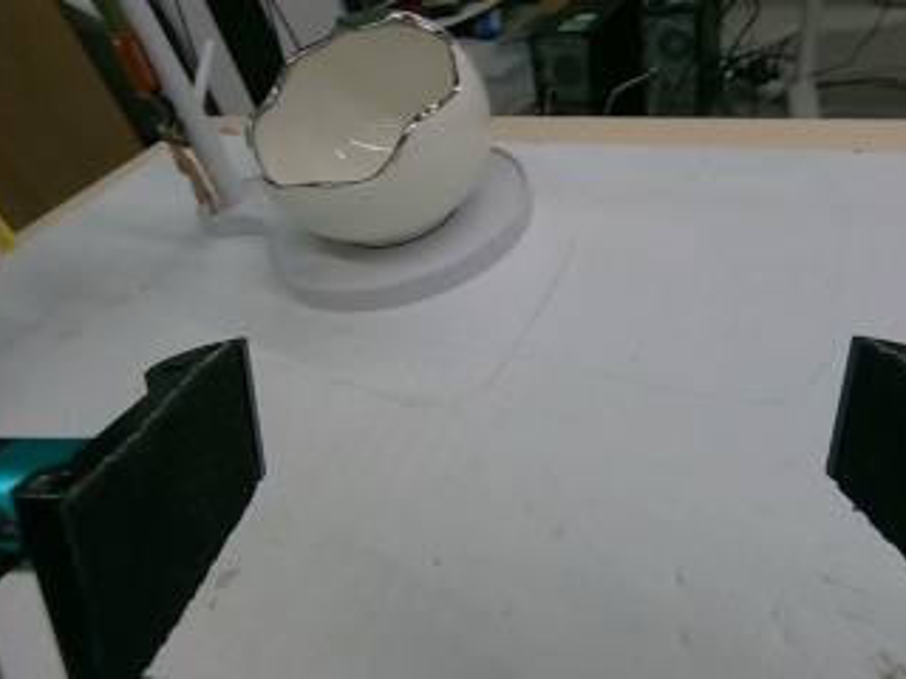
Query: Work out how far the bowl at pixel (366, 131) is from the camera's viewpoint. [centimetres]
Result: 38.9 centimetres
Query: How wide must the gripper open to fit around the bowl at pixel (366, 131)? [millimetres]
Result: 124 millimetres
